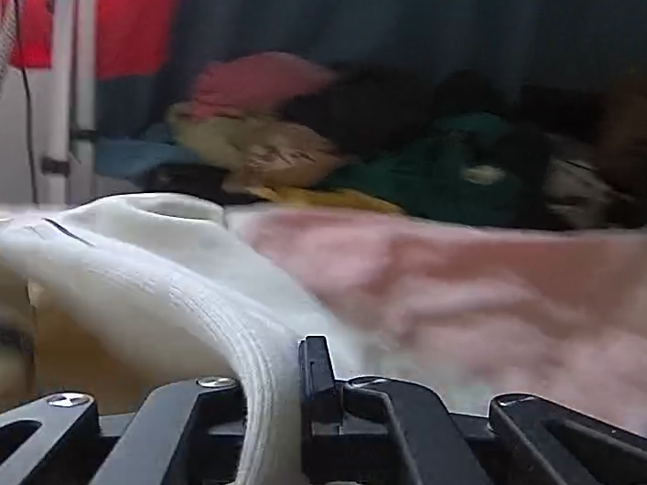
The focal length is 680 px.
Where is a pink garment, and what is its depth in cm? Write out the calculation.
Pixel: (258, 81)
Edge pixels: (192, 90), (335, 76)
Span in the image = sqrt((335 - 192)**2 + (90 - 76)**2) = 144 px
Real span ~ 30.9 cm
Distance = focal length * real span / span in the image = 680 * 30.9 / 144 = 145.9 cm
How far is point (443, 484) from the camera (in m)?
0.073
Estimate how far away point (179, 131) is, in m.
1.393
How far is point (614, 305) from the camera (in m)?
0.563
